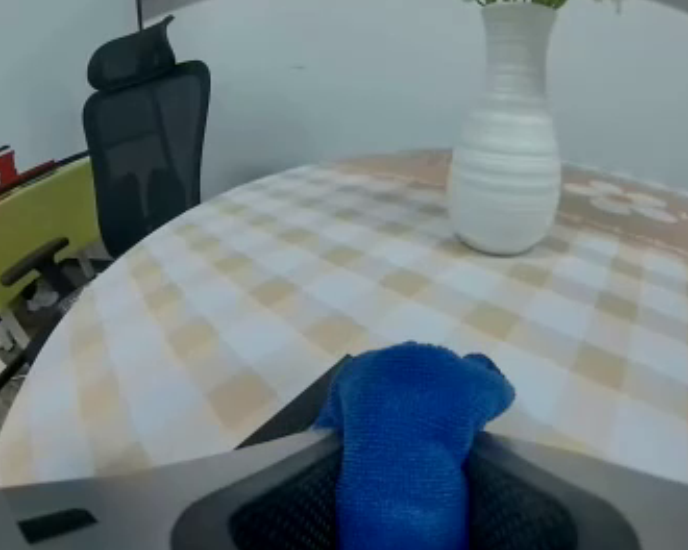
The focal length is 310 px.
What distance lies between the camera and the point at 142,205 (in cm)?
90.0

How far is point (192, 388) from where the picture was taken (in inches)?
6.91

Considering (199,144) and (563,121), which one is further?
(563,121)

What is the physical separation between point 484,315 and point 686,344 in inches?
5.83

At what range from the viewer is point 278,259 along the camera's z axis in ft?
0.97

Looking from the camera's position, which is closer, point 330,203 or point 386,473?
point 386,473

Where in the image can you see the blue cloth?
(413, 407)

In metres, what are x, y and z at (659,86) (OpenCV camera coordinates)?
(1.094, -0.720, 0.678)

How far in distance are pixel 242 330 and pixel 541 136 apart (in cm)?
26.0

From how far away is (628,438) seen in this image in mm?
99

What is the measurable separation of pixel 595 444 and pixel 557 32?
1.26 m

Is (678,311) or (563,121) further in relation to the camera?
(563,121)

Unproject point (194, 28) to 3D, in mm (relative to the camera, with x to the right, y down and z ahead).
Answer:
(-671, -1017, 1117)

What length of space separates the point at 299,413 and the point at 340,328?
0.07 m

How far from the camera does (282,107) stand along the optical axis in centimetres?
119.8

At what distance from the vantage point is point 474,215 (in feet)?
0.80

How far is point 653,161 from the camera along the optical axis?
0.81 meters

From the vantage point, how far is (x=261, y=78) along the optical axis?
45.71 inches
